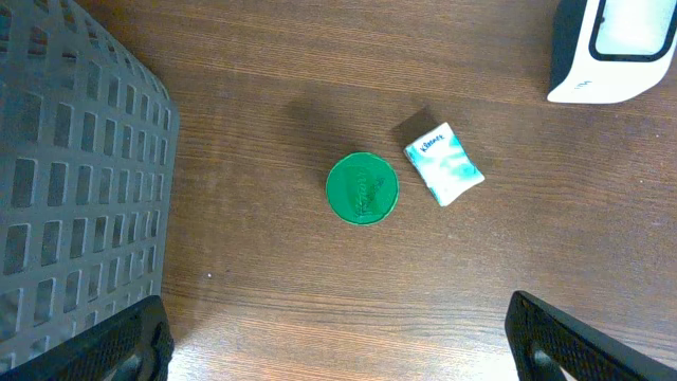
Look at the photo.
**Question:** quick check: gripper to the left of the green-lidded jar? Yes or no?
**Answer:** yes

**Question:** In what sideways direction, relative to this photo, does the teal packet have to be moved to line up with the gripper?
**Answer:** left

**Question:** Would the fingertips move past the teal packet with the gripper advancing 200 millimeters? Yes or no?
**Answer:** no

